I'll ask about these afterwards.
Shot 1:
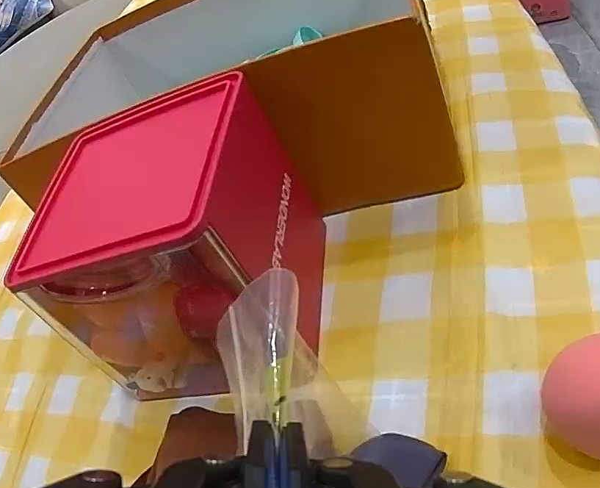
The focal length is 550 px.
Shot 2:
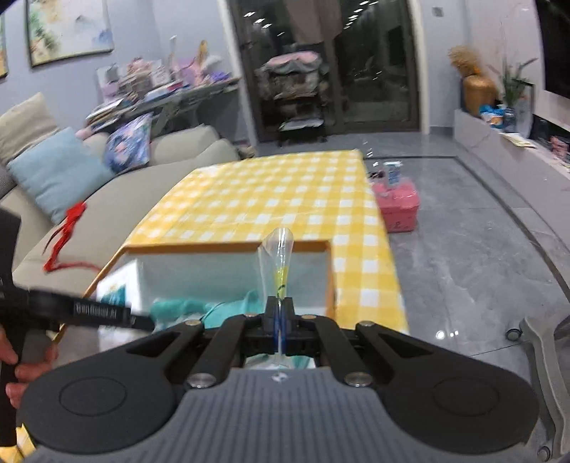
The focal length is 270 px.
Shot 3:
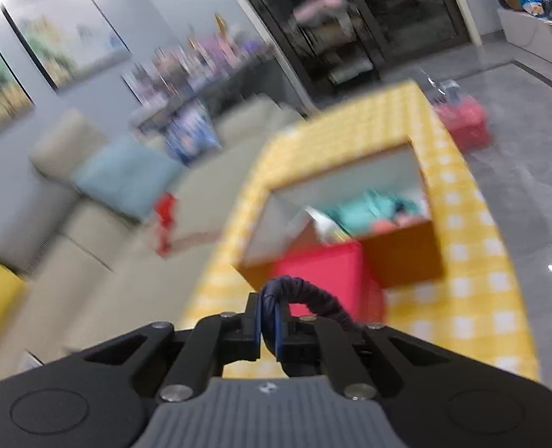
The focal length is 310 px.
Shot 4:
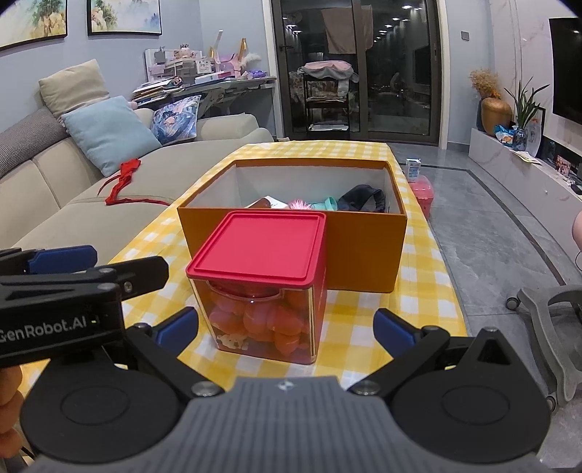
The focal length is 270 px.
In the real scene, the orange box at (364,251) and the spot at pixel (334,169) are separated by 8.5 inches, point to point.
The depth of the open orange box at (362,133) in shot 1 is 11.8 inches.
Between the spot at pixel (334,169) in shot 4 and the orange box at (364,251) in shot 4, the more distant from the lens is the spot at pixel (334,169) in shot 4.
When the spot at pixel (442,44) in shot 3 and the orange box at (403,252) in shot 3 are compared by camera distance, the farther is the spot at pixel (442,44) in shot 3.
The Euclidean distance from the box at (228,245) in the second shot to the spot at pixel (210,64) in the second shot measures 95.6 inches.
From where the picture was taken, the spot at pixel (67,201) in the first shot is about 10.5 inches away.
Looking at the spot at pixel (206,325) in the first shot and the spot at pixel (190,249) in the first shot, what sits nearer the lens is the spot at pixel (190,249) in the first shot.
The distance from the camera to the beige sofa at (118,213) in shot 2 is 29.7 inches.
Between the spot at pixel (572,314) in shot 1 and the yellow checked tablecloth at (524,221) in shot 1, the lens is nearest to the spot at pixel (572,314) in shot 1.
